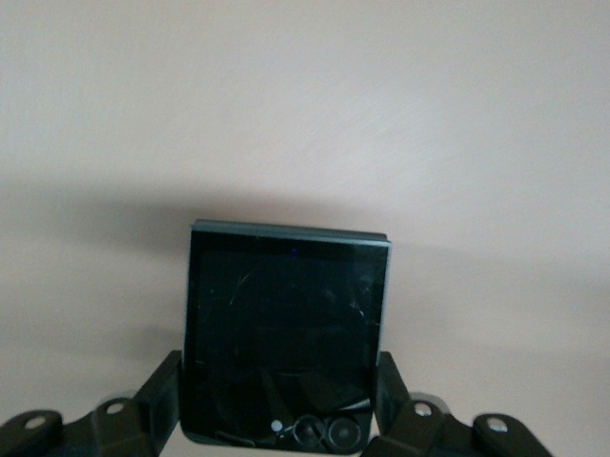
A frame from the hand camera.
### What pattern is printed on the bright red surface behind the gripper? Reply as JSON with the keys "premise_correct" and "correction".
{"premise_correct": false, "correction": "The surface is a plain pale grey or off-white, not bright red, and no printed pattern is visible on it."}

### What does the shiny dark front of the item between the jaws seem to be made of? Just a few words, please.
Glass or glossy plastic

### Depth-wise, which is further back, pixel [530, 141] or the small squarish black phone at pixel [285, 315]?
Pixel [530, 141].

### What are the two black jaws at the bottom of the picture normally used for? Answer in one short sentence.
They are used to grip and hold objects.

